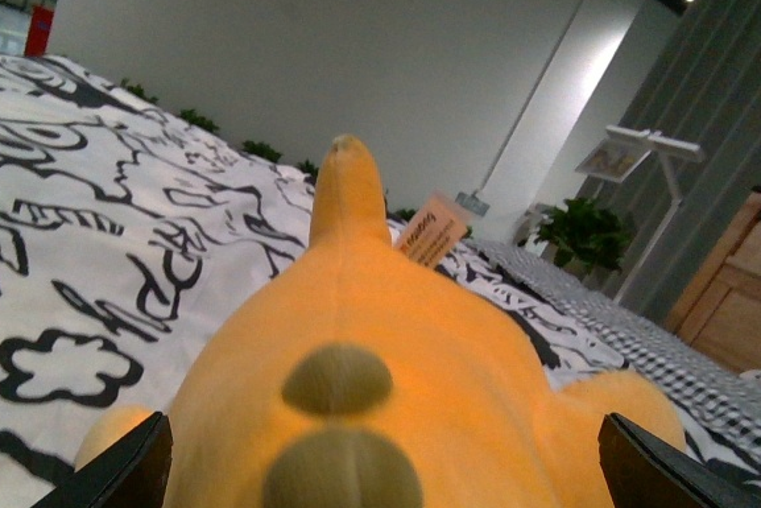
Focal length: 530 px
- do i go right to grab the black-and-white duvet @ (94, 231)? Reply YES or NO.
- NO.
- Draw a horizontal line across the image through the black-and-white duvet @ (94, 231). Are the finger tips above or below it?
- Below.
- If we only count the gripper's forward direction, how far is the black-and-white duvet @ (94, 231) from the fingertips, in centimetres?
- 26.8 cm.
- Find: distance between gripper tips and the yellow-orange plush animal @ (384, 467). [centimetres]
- 1.9 cm.
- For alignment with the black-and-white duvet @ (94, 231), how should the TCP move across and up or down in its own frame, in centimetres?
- Left 17.9 cm; down 6.2 cm.
